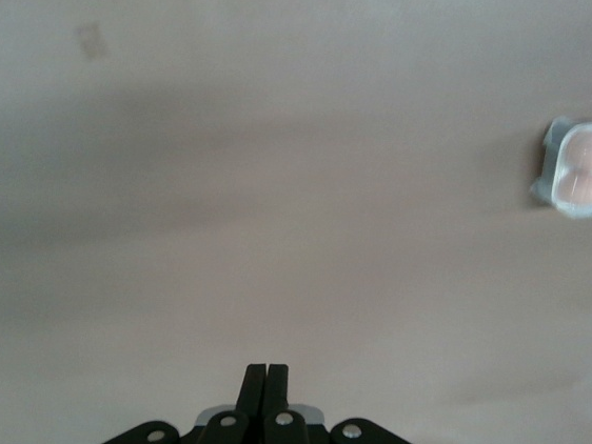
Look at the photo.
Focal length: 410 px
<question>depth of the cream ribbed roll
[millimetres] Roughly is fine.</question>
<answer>no cream ribbed roll visible</answer>
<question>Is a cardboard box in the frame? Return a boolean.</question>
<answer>false</answer>
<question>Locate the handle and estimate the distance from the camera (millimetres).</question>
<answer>can't see any handle</answer>
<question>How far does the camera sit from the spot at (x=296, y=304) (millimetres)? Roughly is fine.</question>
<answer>542 millimeters</answer>
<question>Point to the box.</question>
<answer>(x=585, y=166)</answer>
